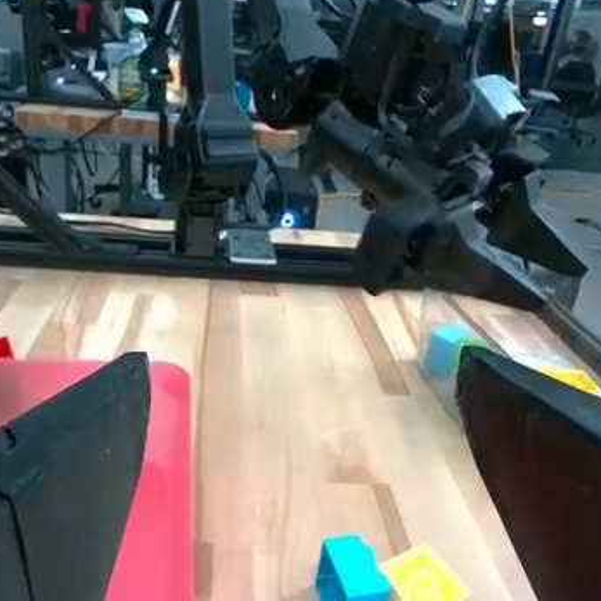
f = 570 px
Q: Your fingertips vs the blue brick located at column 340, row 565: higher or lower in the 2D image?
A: The fingertips are higher in the 2D image.
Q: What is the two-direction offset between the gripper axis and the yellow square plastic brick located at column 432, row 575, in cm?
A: Go 7.1 cm to the right and 16.9 cm down.
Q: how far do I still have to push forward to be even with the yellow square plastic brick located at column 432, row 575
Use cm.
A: 10.7 cm from the fingertips.
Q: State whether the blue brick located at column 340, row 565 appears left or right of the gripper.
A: The blue brick located at column 340, row 565? right.
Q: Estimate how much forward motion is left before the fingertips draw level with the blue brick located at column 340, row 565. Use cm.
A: About 10.1 cm along the axis.
